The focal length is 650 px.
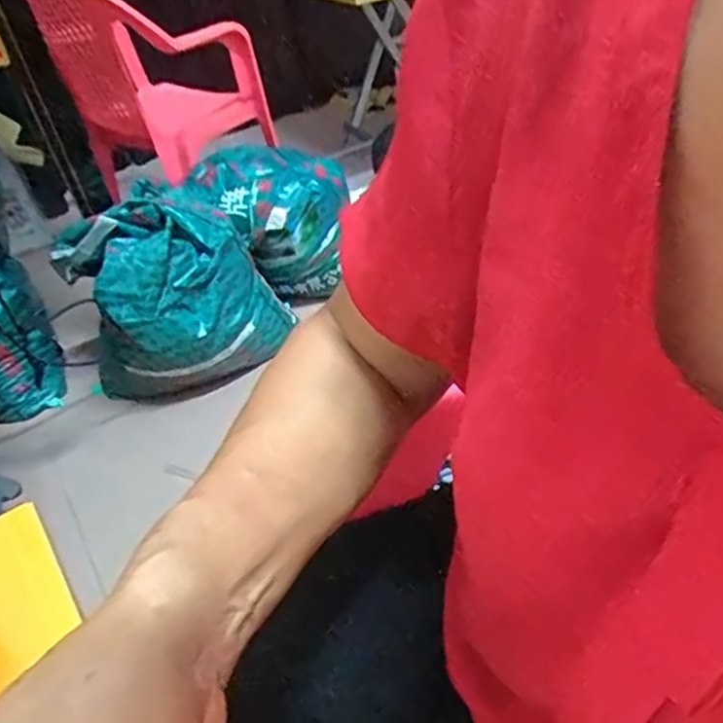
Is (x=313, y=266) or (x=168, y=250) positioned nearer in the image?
(x=168, y=250)

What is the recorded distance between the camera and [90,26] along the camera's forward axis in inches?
45.26

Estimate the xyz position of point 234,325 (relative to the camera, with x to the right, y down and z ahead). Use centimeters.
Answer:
(-22.4, -6.3, 117.6)

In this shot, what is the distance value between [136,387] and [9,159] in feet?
2.237

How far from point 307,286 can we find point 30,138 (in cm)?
70.3

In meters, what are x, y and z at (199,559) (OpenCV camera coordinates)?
(-0.053, 0.065, 0.213)

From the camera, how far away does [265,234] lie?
1244mm

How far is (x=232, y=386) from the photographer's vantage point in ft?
4.346

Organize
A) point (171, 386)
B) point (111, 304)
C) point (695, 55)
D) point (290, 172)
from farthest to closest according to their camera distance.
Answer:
point (290, 172)
point (171, 386)
point (111, 304)
point (695, 55)

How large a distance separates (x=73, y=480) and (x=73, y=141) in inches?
24.92

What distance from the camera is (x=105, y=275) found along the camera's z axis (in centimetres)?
102.6

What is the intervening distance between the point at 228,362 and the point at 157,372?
6.02 inches

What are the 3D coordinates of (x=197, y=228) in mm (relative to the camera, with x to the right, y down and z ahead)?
(-265, -214, 1081)

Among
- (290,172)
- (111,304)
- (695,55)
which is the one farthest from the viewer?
(290,172)

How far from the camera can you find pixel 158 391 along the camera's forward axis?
44.34 inches

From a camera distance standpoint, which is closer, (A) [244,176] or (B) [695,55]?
(B) [695,55]

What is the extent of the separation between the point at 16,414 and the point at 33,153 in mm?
630

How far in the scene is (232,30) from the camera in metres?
1.307

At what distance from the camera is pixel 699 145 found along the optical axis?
6.15 inches

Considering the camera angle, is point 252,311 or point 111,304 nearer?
point 111,304

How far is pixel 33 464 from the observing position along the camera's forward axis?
1.118 metres

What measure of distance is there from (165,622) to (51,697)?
0.033 metres

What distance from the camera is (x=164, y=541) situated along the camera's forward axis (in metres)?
0.220
